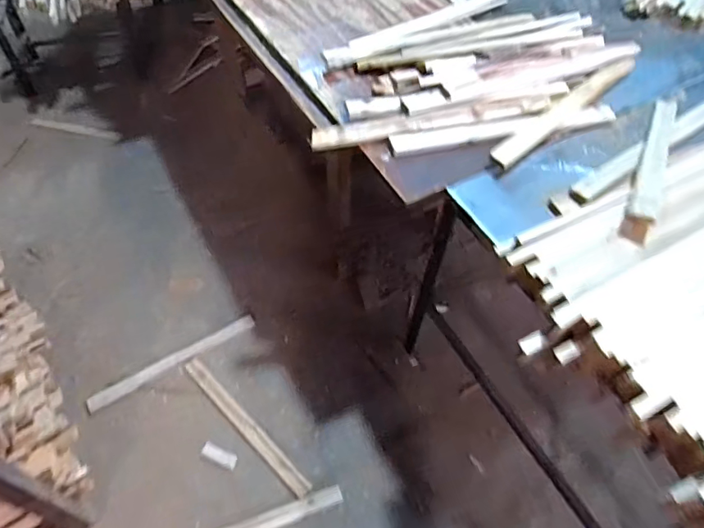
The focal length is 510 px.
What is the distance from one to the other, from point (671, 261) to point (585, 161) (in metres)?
0.252

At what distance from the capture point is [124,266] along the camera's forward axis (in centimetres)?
166.1

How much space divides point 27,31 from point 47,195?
2.915 ft

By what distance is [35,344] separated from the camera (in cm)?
125.0

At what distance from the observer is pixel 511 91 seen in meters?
1.067

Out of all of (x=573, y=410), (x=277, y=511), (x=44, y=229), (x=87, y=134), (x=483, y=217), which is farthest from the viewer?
(x=87, y=134)

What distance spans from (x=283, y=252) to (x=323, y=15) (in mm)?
733

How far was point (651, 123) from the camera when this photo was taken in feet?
3.579

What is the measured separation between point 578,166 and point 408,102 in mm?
361

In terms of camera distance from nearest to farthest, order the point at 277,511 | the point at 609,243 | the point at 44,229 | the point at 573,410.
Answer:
the point at 609,243, the point at 277,511, the point at 573,410, the point at 44,229

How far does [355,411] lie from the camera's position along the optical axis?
1362 mm

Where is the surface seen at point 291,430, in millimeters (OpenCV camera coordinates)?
(-160, 434, 1358)

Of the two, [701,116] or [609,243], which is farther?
[701,116]

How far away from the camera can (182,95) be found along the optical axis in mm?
2090

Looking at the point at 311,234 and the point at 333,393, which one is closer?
the point at 333,393

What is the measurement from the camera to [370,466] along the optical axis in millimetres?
1305

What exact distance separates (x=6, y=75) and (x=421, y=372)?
2.130m

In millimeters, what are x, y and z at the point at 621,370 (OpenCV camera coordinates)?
(344, 135, 669)

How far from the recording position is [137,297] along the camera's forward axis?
62.98 inches

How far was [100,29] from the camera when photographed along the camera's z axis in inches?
84.37

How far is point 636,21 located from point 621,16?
4.6 centimetres

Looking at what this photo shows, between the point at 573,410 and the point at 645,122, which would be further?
the point at 573,410

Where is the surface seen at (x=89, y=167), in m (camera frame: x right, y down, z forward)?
(-1.027, -0.377, 1.970)
